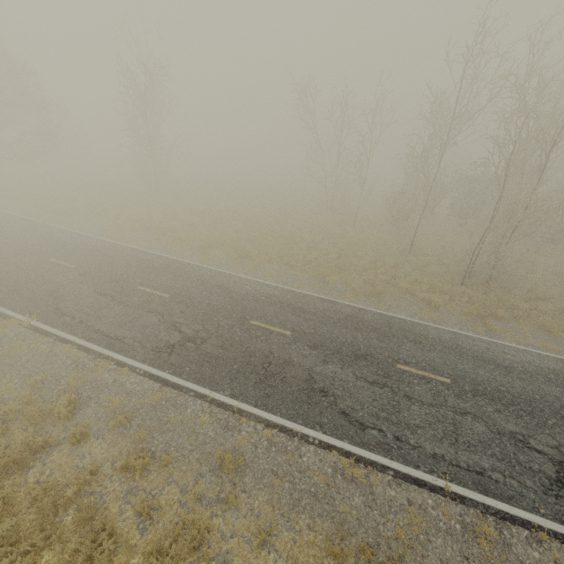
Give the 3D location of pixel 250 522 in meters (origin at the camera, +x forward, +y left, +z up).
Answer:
(6.08, 0.67, -5.18)

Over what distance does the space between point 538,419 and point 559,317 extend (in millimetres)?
9236

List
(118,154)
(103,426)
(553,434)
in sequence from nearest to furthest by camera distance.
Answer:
(103,426), (553,434), (118,154)

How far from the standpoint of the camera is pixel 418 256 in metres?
20.1

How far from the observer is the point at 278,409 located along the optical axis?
27.4 feet

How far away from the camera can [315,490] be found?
6.72m

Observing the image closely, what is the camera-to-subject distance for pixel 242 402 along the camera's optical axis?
8461 millimetres

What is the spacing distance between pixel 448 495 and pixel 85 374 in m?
10.8

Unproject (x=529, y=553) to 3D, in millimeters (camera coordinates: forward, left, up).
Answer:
(6016, -5273, -5799)

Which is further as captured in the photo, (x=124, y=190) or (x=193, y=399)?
(x=124, y=190)

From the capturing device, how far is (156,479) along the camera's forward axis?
6.63m

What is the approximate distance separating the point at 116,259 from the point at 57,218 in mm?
10091

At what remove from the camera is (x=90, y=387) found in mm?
8648

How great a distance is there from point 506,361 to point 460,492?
6.40m

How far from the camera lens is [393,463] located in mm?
7266

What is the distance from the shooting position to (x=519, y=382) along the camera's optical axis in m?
10.1

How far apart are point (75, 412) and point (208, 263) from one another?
10034 mm

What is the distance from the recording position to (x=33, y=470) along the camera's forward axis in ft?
21.7

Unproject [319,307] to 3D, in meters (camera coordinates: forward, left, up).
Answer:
(13.18, -1.75, -1.22)

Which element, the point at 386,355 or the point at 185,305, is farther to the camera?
the point at 185,305

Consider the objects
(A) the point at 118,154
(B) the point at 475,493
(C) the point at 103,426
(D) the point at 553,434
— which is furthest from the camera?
(A) the point at 118,154

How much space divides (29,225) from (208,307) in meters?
16.0

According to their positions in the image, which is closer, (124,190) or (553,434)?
(553,434)
